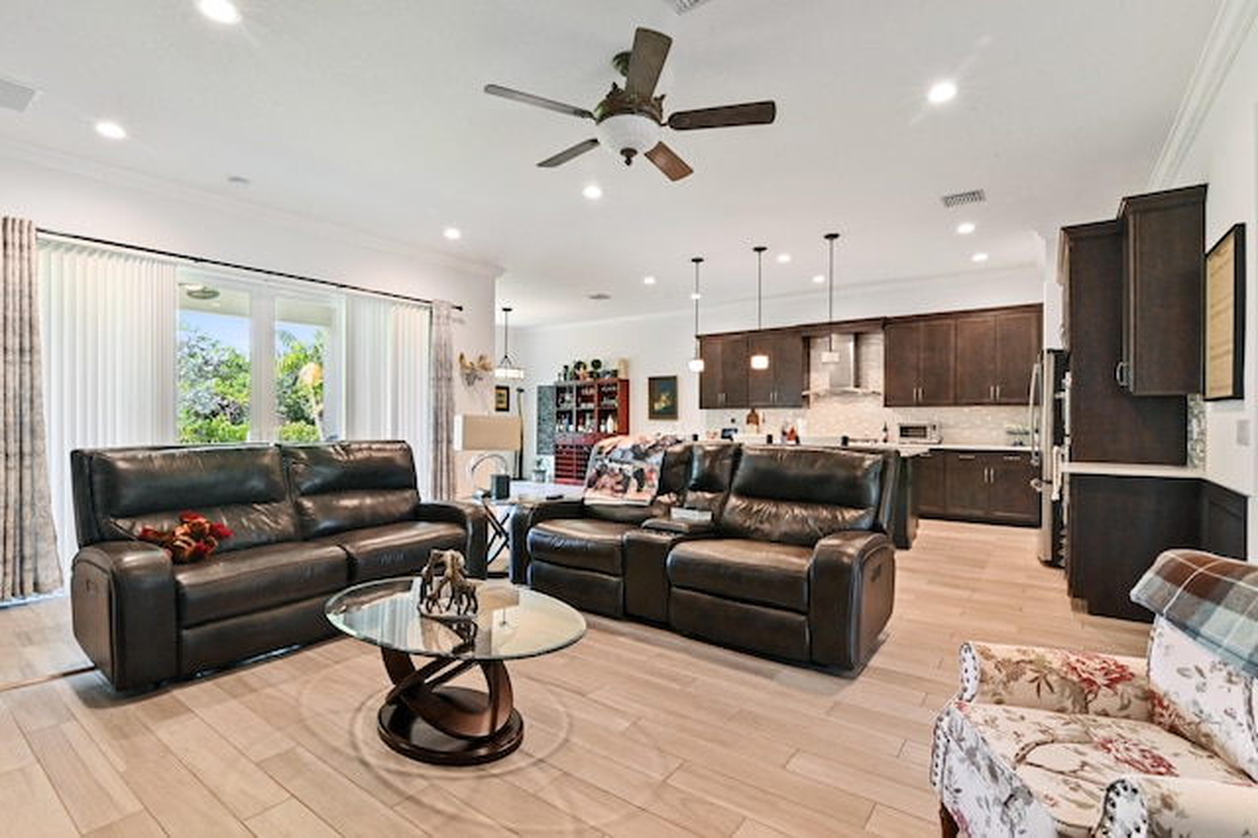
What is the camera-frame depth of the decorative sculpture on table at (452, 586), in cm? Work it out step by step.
Opposite edges: (448, 549), (448, 620)
Physical span parallel to the image plane ≈ 27.9 cm
Span in the image = 620 - 549 = 71 px
Focal length ≈ 610 px
Depth = focal length × physical span / span in the image = 610 × 27.9 / 71 = 239.7 cm
